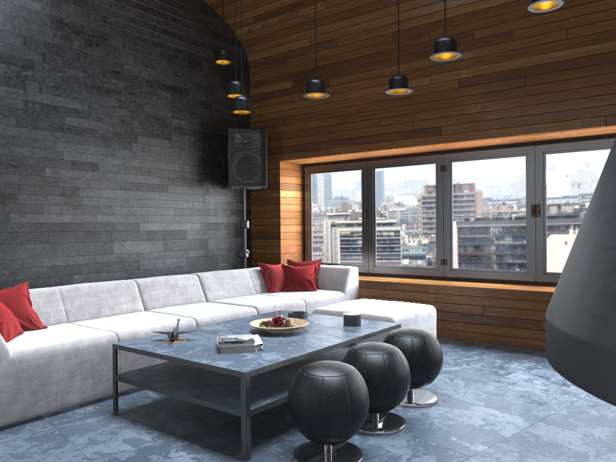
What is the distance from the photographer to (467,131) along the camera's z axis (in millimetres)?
5249

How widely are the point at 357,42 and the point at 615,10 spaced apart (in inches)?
100

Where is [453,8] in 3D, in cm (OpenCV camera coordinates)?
(144, -220, 530)

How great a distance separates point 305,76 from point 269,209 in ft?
5.54

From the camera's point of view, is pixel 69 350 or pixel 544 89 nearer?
pixel 69 350

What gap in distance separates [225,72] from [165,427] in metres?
4.74

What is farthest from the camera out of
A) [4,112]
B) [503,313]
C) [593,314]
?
[503,313]

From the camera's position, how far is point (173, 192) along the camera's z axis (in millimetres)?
6026

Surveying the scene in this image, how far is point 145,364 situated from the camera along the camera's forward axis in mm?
3746

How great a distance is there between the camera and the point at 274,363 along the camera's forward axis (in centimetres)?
276

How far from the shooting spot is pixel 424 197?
6.04 metres

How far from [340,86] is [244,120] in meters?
1.45

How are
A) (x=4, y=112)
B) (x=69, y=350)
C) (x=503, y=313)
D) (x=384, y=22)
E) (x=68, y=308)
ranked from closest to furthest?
(x=69, y=350) < (x=68, y=308) < (x=4, y=112) < (x=503, y=313) < (x=384, y=22)

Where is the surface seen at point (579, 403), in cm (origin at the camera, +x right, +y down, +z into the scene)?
(171, 109, 340)

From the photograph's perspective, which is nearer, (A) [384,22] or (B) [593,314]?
(B) [593,314]

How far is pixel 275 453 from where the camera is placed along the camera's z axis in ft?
8.82

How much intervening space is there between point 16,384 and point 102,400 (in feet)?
2.00

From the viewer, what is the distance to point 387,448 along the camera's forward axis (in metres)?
2.74

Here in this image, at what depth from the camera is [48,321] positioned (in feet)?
12.7

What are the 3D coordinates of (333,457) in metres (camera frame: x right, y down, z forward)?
(0.12, 1.09, 2.59)

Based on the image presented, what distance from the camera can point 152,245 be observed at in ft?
19.0

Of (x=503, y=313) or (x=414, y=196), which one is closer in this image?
(x=503, y=313)

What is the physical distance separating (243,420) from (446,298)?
3.29m
